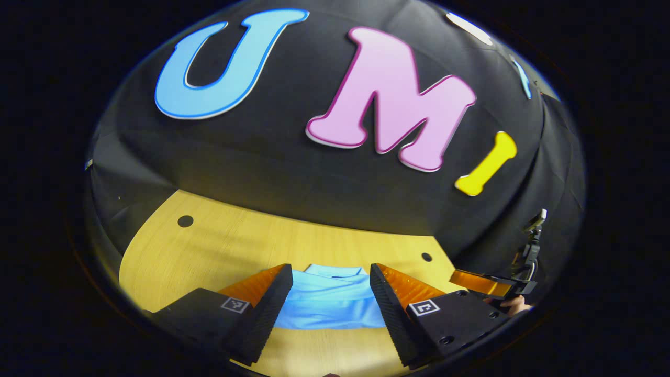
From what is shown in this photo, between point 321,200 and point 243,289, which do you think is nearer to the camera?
point 243,289

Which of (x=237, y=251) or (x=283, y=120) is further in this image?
(x=237, y=251)

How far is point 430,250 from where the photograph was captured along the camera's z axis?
569 mm

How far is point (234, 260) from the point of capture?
0.337 meters

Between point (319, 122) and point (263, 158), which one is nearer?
point (319, 122)

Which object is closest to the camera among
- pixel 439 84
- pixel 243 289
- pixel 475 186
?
pixel 243 289

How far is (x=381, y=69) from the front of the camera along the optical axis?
0.659 feet

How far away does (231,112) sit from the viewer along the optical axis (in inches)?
8.97

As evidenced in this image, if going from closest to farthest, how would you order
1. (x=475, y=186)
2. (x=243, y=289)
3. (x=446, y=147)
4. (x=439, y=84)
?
(x=243, y=289) → (x=439, y=84) → (x=446, y=147) → (x=475, y=186)

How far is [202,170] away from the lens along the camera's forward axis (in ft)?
1.079

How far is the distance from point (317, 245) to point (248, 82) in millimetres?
482

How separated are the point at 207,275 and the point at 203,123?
389mm

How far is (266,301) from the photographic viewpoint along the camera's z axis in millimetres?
75

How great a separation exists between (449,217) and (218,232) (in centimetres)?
80.5

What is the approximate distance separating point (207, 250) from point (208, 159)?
266mm

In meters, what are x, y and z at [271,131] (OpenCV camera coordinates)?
(-0.116, -0.127, 0.274)

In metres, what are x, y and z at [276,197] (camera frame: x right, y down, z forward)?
(-0.150, 0.015, 0.416)

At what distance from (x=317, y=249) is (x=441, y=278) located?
0.466 m

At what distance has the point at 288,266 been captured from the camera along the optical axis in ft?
0.455

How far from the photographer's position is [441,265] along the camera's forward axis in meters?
0.499

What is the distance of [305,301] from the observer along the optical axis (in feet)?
0.972

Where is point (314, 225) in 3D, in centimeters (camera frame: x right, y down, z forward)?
(-6.5, 12.3, 54.0)

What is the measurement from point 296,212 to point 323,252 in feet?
0.502
